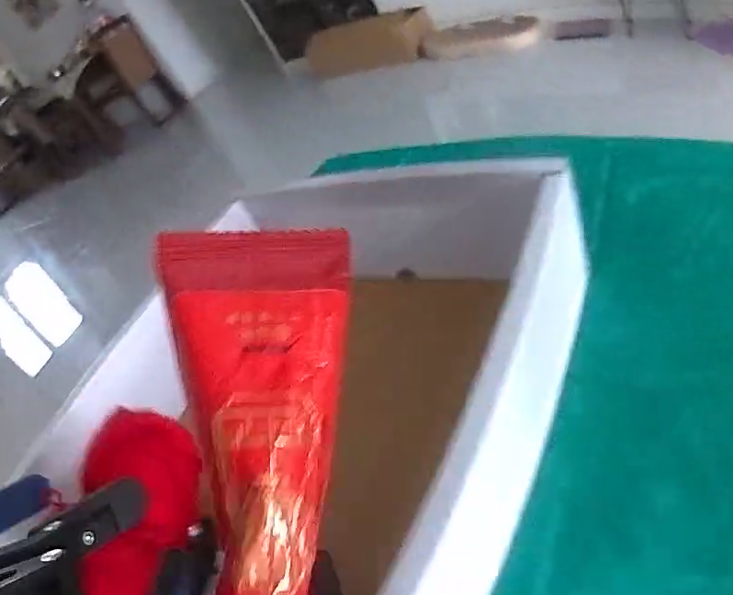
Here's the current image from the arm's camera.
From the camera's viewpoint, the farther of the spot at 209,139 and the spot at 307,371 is the spot at 209,139.
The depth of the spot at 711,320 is 35.0cm.
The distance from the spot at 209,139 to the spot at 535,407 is 310.9cm.
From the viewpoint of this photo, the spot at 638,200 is 47.2cm away.
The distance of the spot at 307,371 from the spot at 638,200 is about 47.2cm.
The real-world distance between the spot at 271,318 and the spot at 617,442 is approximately 28.7cm.
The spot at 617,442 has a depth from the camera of 31.2cm.
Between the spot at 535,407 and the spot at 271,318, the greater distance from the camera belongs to the spot at 535,407.
